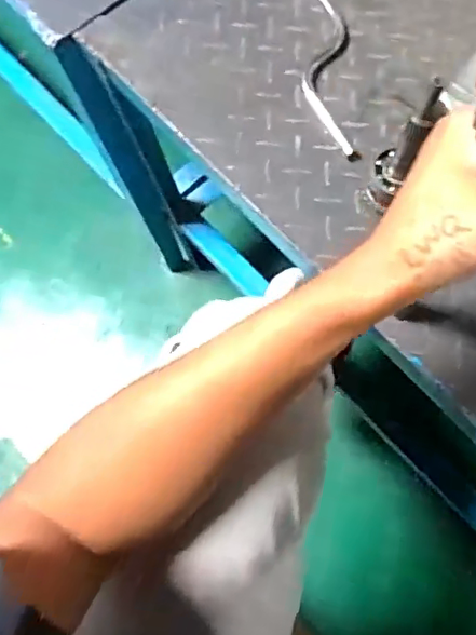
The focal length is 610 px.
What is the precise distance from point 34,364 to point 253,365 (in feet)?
3.428

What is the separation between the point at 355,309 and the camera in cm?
31.6

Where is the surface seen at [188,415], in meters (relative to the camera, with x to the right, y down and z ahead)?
(-0.026, 0.052, 0.360)

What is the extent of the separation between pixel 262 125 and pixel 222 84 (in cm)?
6.0

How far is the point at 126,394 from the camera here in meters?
0.390

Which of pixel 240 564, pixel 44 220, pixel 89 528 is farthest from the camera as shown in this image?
pixel 44 220

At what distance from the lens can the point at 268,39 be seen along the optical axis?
0.598m

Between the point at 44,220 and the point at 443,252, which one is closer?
the point at 443,252

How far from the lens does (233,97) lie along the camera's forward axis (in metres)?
0.585

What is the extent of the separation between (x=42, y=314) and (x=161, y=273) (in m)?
0.252

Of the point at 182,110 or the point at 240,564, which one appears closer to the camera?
the point at 240,564

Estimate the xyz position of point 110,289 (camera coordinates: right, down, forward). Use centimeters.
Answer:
(-25.0, -6.3, 127.5)

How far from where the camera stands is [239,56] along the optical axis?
0.595 metres

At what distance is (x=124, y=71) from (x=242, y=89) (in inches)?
4.53

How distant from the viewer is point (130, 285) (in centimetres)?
126.5

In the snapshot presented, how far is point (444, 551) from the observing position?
3.479 ft

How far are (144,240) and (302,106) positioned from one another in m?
0.708

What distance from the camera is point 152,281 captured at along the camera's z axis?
4.151ft

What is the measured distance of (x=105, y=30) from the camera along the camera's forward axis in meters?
0.618

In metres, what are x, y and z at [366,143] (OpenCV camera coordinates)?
(0.123, -0.168, 0.562)

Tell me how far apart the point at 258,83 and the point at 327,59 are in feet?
0.244

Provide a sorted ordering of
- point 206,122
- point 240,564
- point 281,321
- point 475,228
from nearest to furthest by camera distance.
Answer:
1. point 475,228
2. point 281,321
3. point 240,564
4. point 206,122
